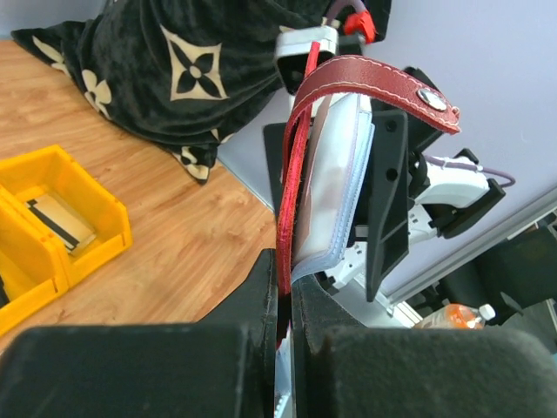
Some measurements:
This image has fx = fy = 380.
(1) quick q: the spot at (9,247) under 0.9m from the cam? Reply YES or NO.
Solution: YES
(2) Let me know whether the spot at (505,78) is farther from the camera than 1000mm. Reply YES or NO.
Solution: NO
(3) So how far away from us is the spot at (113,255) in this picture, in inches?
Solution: 22.2in
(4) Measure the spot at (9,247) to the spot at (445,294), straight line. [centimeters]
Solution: 238.2cm
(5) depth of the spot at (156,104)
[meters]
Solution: 0.725m
